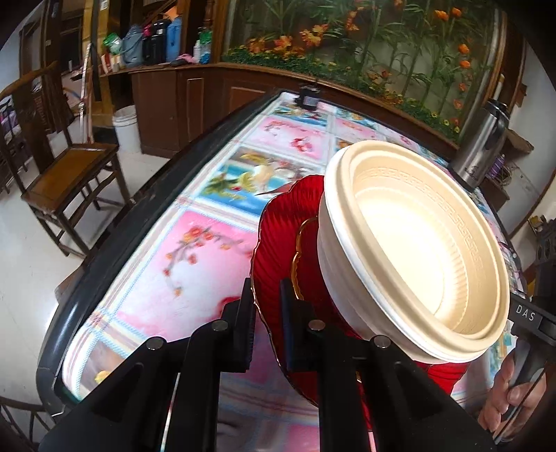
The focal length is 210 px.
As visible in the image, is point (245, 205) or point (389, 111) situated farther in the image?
point (389, 111)

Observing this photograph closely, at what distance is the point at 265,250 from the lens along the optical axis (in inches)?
4.83

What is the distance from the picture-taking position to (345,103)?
1057 millimetres

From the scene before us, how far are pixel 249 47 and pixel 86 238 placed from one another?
1.514 m

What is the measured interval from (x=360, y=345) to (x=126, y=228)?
0.211 m

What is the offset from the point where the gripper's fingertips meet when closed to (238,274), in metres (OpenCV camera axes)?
(-0.024, 0.004, 0.043)

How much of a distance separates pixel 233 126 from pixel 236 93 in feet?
3.530

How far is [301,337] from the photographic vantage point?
69mm

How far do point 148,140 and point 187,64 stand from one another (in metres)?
0.673

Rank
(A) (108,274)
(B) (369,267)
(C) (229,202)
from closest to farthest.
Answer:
(B) (369,267) → (A) (108,274) → (C) (229,202)

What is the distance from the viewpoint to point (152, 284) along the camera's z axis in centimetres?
15.1

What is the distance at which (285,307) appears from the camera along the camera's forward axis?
8.5cm

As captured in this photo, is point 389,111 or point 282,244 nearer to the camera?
point 282,244

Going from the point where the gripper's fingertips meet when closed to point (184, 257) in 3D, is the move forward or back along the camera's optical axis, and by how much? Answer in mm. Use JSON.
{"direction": "forward", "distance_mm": 44}

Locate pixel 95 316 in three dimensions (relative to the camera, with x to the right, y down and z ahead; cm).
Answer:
(-13.7, 7.1, 11.8)

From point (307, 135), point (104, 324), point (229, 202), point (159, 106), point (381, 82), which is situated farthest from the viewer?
point (159, 106)

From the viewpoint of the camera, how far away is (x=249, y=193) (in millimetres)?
241

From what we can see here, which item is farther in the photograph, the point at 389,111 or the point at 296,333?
the point at 389,111

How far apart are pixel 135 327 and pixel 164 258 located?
6.5cm

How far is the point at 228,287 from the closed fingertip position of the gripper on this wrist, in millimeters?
47

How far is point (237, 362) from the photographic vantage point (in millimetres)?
61

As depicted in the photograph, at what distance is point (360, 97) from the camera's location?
1.000 metres

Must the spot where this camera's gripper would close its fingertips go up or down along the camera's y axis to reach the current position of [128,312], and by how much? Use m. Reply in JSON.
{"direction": "down", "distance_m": 0.030}

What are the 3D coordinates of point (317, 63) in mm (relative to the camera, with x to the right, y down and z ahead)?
(304, -999, 994)

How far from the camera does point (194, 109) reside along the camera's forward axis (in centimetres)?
124.2

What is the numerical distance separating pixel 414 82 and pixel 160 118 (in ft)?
5.689

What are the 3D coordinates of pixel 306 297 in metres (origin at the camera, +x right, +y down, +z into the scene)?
(0.021, 0.037, 0.108)
